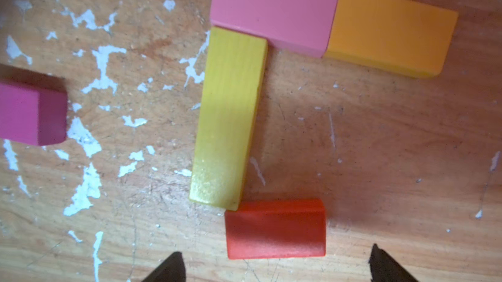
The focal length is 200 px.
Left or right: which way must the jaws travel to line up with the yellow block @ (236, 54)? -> left
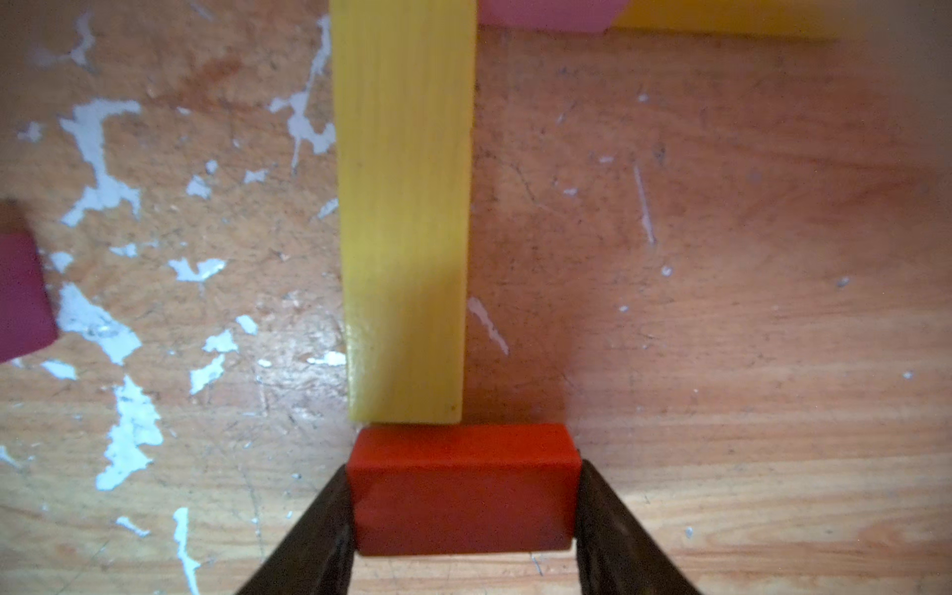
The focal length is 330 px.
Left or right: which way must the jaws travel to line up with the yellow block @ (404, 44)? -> left
